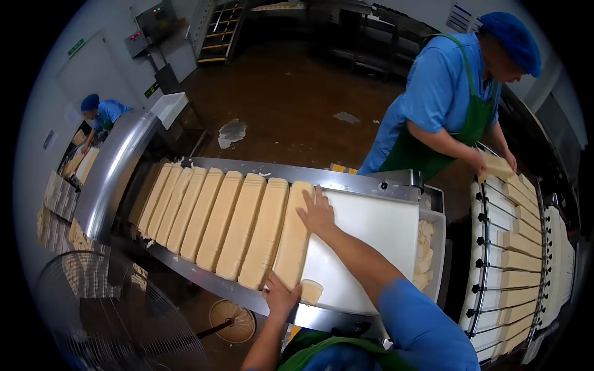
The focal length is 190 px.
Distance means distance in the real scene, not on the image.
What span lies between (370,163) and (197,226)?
2.836 ft

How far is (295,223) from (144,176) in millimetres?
928

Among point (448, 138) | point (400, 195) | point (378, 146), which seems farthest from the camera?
point (378, 146)

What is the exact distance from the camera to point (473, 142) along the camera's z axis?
1.510ft

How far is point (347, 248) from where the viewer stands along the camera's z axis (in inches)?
16.91

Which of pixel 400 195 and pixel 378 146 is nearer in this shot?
pixel 400 195

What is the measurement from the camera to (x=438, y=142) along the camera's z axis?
0.461 meters

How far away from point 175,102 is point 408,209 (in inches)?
79.07

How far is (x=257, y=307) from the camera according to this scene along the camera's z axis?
0.531 meters

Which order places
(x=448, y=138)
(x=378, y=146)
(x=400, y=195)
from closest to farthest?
(x=448, y=138), (x=400, y=195), (x=378, y=146)

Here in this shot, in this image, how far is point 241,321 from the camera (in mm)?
1234

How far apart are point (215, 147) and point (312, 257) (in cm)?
189.9

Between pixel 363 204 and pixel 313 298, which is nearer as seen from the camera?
pixel 313 298

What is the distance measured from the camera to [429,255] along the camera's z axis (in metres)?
0.887

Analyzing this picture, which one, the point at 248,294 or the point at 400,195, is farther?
the point at 400,195

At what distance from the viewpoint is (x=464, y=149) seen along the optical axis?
46.2 cm

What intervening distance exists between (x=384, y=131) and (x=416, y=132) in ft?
0.978

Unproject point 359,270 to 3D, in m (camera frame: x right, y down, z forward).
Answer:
(0.120, 0.165, 0.373)

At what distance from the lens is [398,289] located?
0.918ft

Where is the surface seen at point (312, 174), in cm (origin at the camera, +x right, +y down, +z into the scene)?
(3.6, -7.0, 71.0)

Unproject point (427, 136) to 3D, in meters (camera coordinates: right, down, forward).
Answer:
(0.374, -0.172, 0.463)

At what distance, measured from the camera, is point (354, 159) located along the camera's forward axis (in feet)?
6.069

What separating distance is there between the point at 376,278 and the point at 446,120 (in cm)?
47.6
